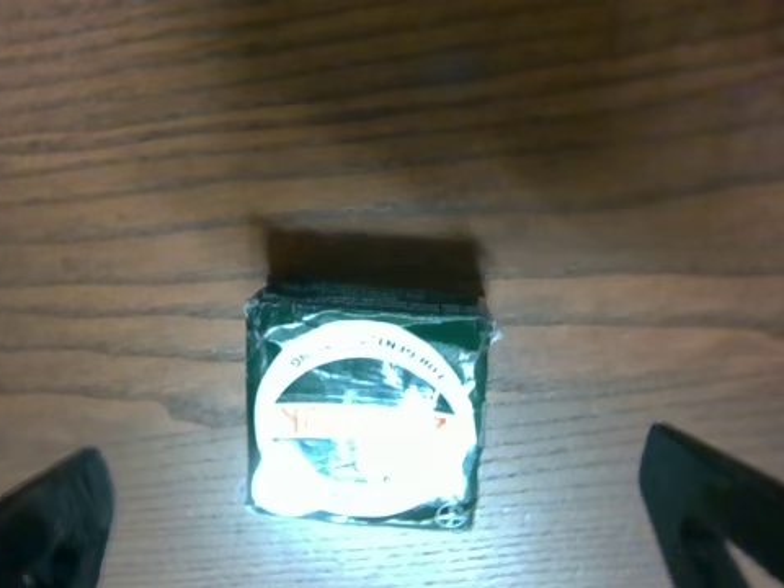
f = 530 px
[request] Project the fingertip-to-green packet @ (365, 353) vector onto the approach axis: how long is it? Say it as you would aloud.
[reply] Four centimetres
